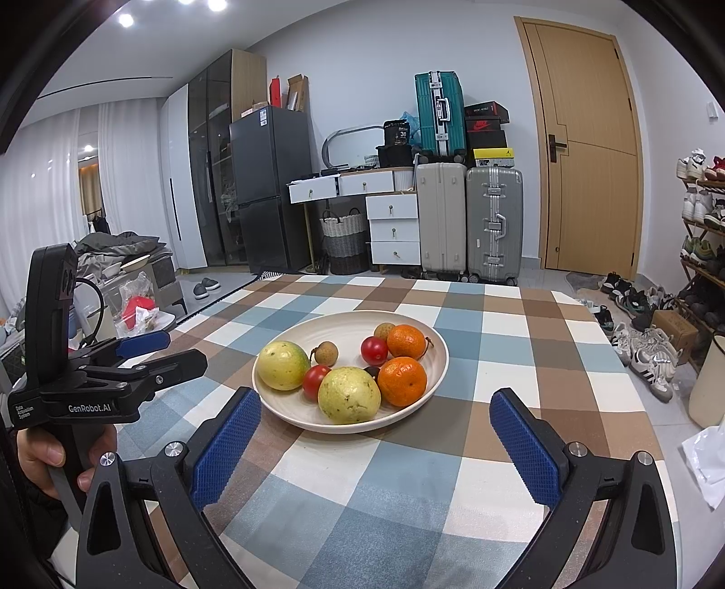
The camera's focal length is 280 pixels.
**Question:** closer to camera: the cream plate near [335, 329] or the surface at [451, 243]?
**Answer:** The cream plate near [335, 329]

**Question:** Looking at this photo, would you say the surface at [568, 413] is nearer to the camera than the surface at [314, 174]?
**Answer:** Yes

**Question:** What's the distance to the surface at [386, 296] from the camera position? Give it in metres. No need to be exact.
**Answer:** Approximately 0.5 m

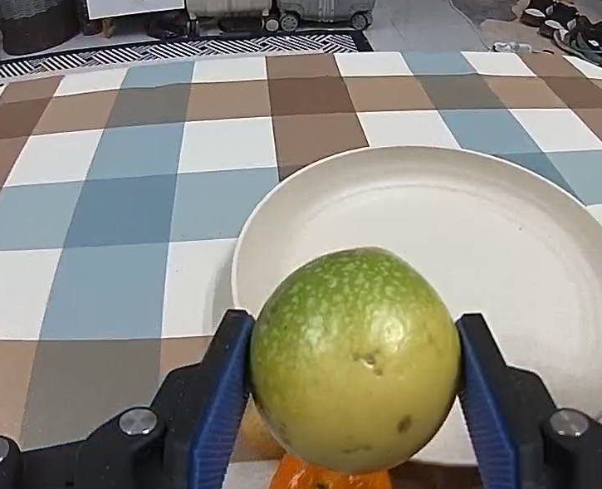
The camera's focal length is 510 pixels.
**Question:** closer to camera: the white plate near [451, 217] or the green round fruit near [356, 354]?
**Answer:** The green round fruit

**Question:** Looking at this photo, would you say the surface at [540, 183] is nearer to the camera than the surface at [513, 481]?
**Answer:** No

**Question:** What's the distance to the checked cloth near [77, 211] from the camera position? Give it in metres. No need to be exact.
**Answer:** Approximately 0.4 m

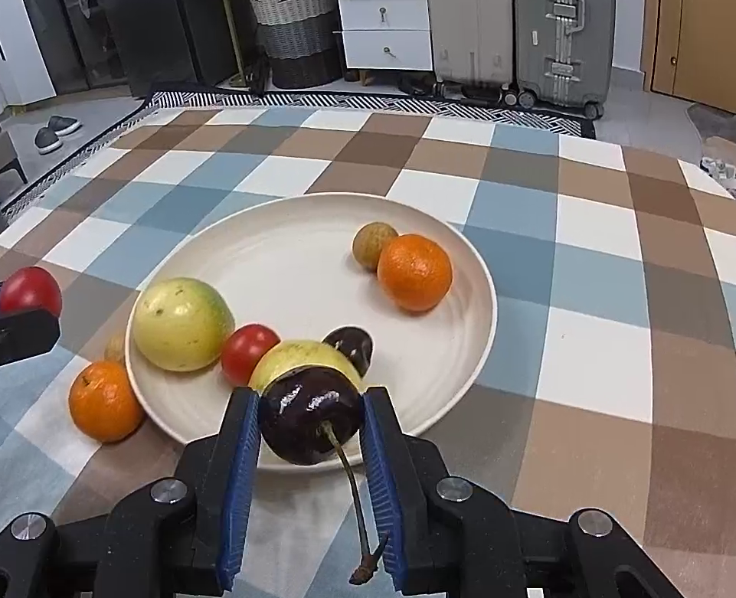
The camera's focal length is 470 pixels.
**Question:** closer to camera: the dark cherry near [309, 419] or the cream plate near [317, 249]?
**Answer:** The dark cherry

**Question:** Looking at this photo, would you say the longan near [116, 348] is nearer to the camera than the surface at [132, 61]?
**Answer:** Yes

**Question:** What's the distance to the mandarin near [414, 272] from the camera position? Give it in metres. No need to be exact.
**Answer:** Approximately 0.3 m

